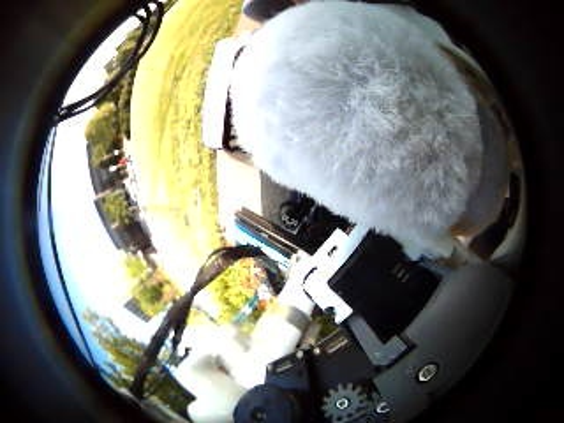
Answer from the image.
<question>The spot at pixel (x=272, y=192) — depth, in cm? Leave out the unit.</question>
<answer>124.8</answer>
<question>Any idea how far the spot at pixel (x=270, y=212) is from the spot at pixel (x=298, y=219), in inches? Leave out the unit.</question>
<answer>38.8</answer>
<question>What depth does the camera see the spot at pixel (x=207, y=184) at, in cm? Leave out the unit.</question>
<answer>170.0</answer>
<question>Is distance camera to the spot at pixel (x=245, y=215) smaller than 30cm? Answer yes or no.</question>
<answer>no</answer>
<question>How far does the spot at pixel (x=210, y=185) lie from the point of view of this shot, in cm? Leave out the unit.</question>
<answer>167.4</answer>
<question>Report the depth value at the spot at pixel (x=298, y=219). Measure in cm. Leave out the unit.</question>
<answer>40.1</answer>
